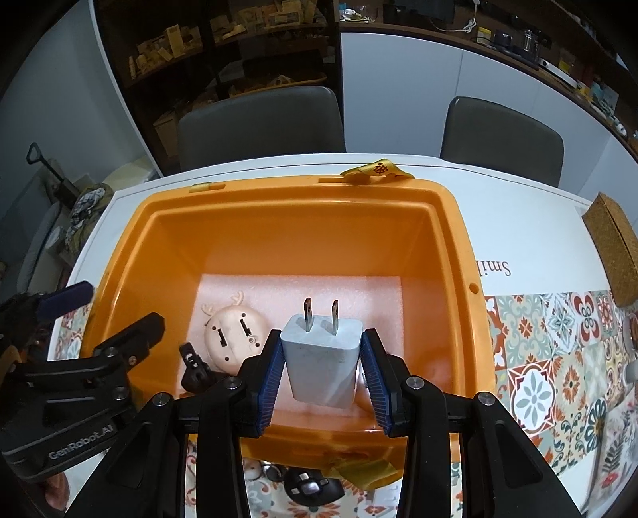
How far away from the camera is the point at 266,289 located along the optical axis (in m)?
0.29

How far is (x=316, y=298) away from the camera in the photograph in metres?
0.28

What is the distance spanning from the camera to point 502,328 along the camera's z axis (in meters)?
0.25

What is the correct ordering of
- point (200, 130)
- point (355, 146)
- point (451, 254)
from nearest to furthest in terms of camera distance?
point (451, 254) < point (200, 130) < point (355, 146)

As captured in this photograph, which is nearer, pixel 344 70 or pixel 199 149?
pixel 199 149

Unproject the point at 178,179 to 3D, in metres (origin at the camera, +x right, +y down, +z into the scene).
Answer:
(-0.321, -0.212, 0.450)

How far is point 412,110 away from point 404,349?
0.78 meters

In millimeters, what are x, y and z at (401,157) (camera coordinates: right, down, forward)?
(152, -225, 420)

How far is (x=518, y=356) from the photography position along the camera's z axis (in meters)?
0.23

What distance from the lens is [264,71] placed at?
81.0cm

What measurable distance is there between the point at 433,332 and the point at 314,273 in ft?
0.52

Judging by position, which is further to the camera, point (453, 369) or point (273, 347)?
point (453, 369)

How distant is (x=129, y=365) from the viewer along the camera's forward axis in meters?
0.09

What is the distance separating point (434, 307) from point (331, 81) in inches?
36.57

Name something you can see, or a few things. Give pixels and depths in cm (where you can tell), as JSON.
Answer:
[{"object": "patterned tile mat", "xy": [558, 351]}, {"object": "orange plastic bin", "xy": [450, 247], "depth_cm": 15.1}, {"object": "pink deer-shaped gadget", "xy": [233, 332], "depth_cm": 22.5}, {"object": "white plug charger", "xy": [324, 363], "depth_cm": 10.4}, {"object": "woven box", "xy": [614, 255]}]

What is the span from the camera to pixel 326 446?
9.8cm

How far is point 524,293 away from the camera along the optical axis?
26.9cm

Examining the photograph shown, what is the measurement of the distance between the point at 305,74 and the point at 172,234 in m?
0.91
